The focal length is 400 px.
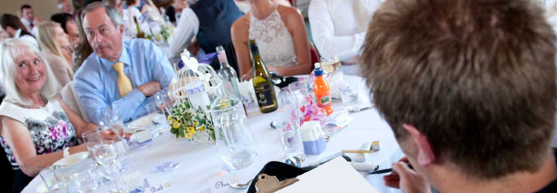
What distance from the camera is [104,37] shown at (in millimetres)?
2725

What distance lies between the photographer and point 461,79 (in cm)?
58

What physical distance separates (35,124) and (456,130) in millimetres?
2267

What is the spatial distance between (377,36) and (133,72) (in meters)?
2.46

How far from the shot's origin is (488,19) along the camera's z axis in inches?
23.0

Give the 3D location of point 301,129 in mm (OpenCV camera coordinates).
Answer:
(81, 112, 1391)

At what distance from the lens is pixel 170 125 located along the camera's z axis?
73.3 inches

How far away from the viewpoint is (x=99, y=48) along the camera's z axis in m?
2.72

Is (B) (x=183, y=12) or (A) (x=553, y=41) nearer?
(A) (x=553, y=41)

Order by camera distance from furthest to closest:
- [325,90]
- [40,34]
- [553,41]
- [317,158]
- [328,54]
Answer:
1. [40,34]
2. [328,54]
3. [325,90]
4. [317,158]
5. [553,41]

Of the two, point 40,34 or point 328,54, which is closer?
point 328,54

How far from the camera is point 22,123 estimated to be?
216cm

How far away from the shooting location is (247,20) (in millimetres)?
3065

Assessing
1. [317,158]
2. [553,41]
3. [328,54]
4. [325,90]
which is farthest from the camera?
[328,54]

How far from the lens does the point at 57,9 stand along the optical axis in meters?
11.4

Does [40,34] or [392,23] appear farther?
[40,34]

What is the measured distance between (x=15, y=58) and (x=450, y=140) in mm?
2460

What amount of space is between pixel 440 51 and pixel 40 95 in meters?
2.50

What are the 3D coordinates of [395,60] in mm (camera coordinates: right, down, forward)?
(185, -57, 631)

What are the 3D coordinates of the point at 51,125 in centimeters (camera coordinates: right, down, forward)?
(-127, 16, 229)

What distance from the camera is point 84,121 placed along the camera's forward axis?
2571mm

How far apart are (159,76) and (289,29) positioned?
3.22ft

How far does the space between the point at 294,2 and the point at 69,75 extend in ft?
13.7
